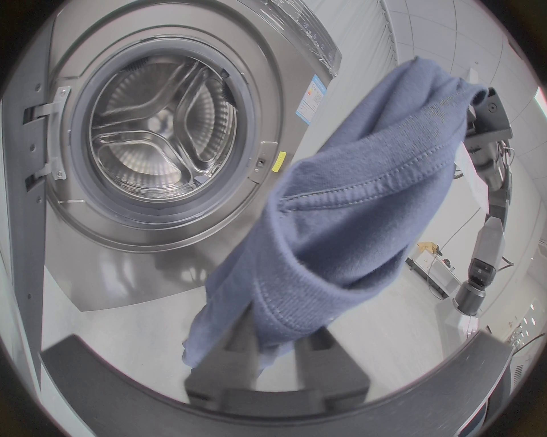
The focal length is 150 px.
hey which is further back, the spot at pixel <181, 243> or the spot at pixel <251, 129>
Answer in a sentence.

The spot at pixel <181, 243> is the more distant one.

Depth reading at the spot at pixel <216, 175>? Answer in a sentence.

That's 13.6 in.

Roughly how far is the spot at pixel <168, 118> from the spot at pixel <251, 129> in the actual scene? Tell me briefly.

Approximately 12.4 in.

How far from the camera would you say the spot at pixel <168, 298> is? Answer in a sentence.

The spot at pixel <168, 298> sits about 14.8 in away.

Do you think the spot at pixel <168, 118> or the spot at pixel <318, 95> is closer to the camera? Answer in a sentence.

The spot at pixel <318, 95> is closer to the camera.

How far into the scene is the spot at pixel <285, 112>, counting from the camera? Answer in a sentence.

I'd say 10.9 in.

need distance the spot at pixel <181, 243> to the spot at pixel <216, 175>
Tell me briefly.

Straight line: 7.2 in.

